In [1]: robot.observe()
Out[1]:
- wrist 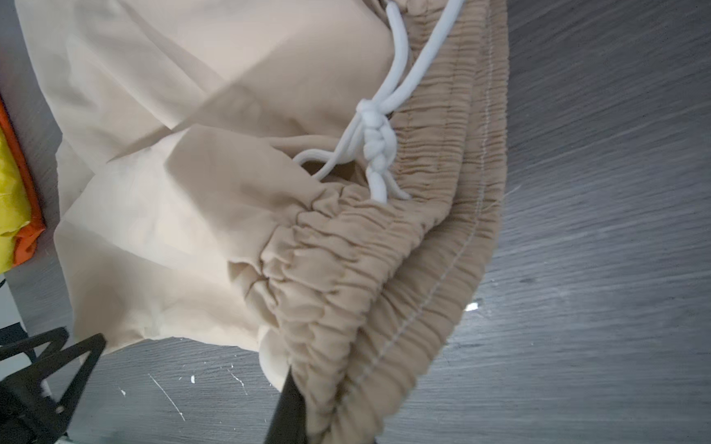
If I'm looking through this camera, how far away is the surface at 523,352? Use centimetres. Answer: It's 17.2 centimetres away.
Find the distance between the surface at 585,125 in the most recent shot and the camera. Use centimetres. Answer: Close to 14.1 centimetres.
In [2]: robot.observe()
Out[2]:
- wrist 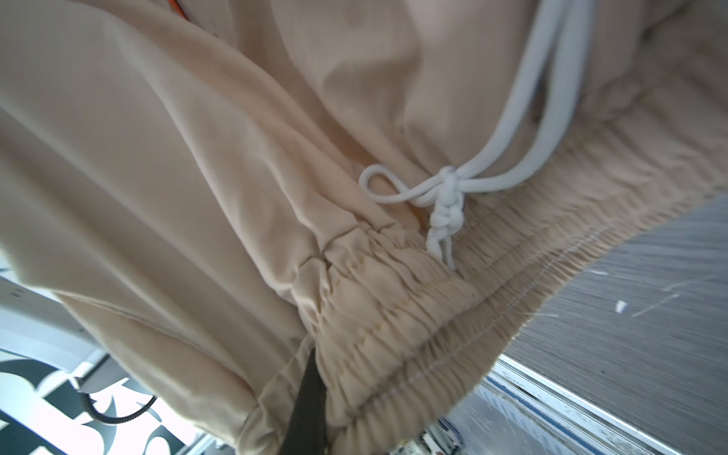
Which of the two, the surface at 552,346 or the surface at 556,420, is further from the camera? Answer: That's the surface at 556,420.
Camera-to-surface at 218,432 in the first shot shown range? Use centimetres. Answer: About 31.1 centimetres.
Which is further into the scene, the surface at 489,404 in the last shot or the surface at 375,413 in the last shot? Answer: The surface at 489,404 in the last shot lies farther out.
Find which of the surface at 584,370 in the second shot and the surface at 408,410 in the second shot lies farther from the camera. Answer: It would be the surface at 584,370 in the second shot.
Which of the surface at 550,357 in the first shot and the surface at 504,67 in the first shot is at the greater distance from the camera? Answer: That's the surface at 550,357 in the first shot.
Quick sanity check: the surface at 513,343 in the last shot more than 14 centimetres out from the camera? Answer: Yes
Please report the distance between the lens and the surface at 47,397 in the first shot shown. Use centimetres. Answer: 21.4 centimetres or so.
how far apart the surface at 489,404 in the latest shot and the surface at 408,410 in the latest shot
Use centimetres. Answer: The distance is about 33.6 centimetres.
